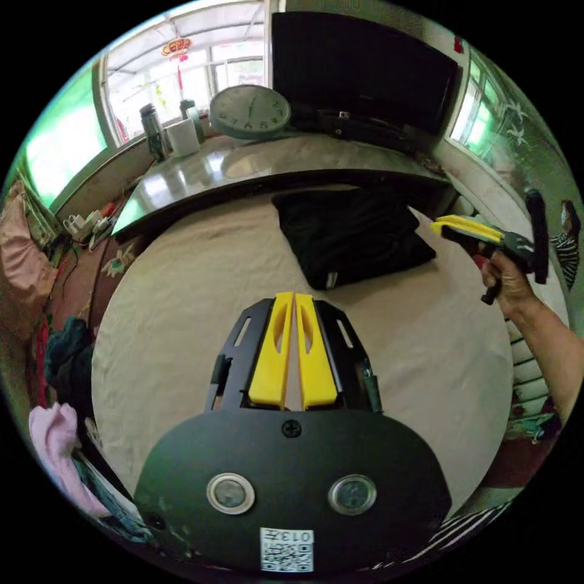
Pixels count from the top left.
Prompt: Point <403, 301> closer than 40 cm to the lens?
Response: yes

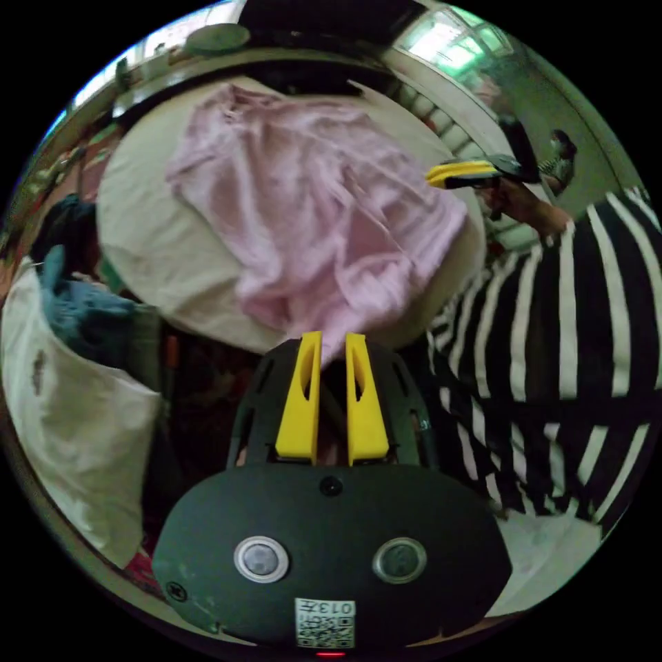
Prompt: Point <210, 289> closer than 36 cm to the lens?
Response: yes

